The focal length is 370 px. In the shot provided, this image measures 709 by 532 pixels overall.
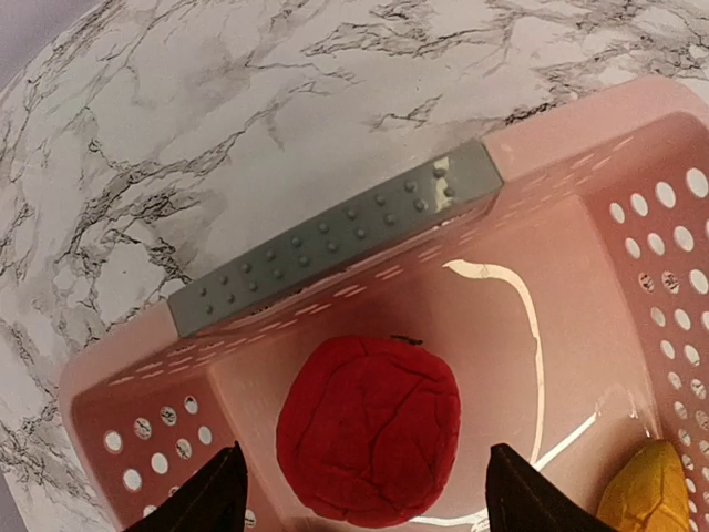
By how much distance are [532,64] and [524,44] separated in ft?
0.040

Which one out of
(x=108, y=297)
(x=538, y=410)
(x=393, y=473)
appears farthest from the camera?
(x=108, y=297)

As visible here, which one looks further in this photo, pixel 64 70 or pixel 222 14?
pixel 64 70

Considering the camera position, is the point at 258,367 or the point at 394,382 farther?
the point at 258,367

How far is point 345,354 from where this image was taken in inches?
4.32

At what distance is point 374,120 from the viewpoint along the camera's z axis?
160 mm

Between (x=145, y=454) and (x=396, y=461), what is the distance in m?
0.091

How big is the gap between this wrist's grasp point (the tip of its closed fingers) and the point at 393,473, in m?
0.009

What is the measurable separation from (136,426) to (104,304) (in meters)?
0.104

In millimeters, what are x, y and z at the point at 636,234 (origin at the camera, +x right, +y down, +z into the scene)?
(101, -14, 111)

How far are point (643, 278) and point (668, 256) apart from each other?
2.2 centimetres

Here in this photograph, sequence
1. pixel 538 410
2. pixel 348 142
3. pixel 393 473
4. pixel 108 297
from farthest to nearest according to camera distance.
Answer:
1. pixel 108 297
2. pixel 348 142
3. pixel 538 410
4. pixel 393 473

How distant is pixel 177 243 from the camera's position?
175 mm

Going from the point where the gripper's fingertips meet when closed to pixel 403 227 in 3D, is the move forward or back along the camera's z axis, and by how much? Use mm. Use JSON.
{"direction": "back", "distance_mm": 20}

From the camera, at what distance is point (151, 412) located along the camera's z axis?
0.123m

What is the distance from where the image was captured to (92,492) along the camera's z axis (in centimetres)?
18.7

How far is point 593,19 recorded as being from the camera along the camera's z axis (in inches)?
5.58

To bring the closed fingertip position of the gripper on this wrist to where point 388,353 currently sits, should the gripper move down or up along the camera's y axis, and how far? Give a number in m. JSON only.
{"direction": "up", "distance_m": 0.030}

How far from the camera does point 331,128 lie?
0.534 ft

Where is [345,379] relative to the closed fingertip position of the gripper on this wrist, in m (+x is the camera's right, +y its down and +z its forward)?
(-0.006, -0.023, 0.011)

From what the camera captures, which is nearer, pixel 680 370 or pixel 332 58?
pixel 680 370

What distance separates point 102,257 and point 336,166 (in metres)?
0.148

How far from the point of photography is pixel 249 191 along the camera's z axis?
169 mm

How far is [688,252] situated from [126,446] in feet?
0.650

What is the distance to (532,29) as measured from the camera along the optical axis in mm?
148

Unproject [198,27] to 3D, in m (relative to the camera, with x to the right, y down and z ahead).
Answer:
(-0.099, -0.149, 0.179)

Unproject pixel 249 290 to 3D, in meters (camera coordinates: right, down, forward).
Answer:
(-0.024, 0.004, 0.078)
